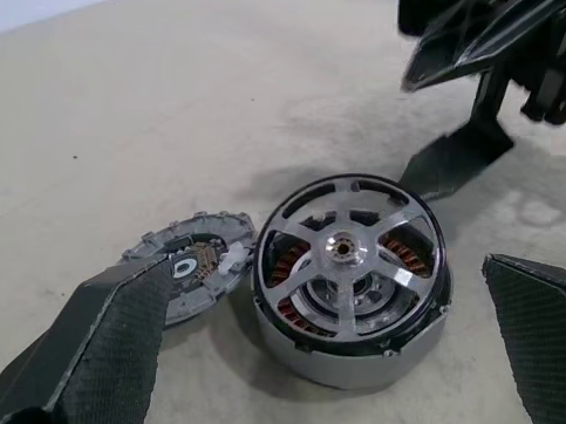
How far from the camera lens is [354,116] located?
35.8cm

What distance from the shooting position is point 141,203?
0.276 m

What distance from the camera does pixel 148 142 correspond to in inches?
13.35

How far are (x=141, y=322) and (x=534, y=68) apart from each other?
0.595ft

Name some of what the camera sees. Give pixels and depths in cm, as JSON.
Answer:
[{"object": "motor housing", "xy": [350, 361], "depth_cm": 15.3}, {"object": "spoked rotor", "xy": [350, 251], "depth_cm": 18.2}]

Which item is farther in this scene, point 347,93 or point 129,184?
point 347,93

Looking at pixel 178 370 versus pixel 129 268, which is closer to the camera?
pixel 129 268

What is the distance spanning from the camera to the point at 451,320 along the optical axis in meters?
0.191

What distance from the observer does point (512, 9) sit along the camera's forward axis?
15.2cm

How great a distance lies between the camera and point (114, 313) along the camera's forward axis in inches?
2.81

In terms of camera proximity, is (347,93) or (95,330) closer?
(95,330)

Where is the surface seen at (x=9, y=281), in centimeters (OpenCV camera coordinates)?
(-13.8, 3.5, 22.7)

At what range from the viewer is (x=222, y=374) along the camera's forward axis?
0.176 meters

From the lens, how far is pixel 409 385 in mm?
168

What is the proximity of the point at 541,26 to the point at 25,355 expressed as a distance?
0.183 metres

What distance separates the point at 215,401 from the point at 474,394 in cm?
9.7

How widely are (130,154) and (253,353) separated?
0.199m

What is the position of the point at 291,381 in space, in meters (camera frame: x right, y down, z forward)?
(0.003, 0.065, 0.171)
